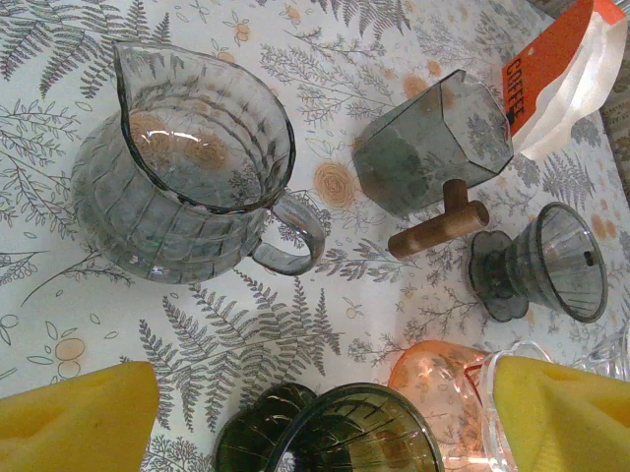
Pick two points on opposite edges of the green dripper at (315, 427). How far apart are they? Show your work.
Actual span ≈ 11.4 cm
Edges: (224, 427), (427, 427)
Apparent span = 427 - 224 = 203 px
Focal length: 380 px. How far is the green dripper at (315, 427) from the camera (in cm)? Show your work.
Distance = focal length · actual span / apparent span = 380 · 11.4 / 203 = 21.3 cm
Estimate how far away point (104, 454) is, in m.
0.072
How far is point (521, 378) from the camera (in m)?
0.081
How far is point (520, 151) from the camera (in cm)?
49.2
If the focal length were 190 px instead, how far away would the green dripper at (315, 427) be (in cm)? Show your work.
Distance = focal length · actual span / apparent span = 190 · 11.4 / 203 = 10.7 cm
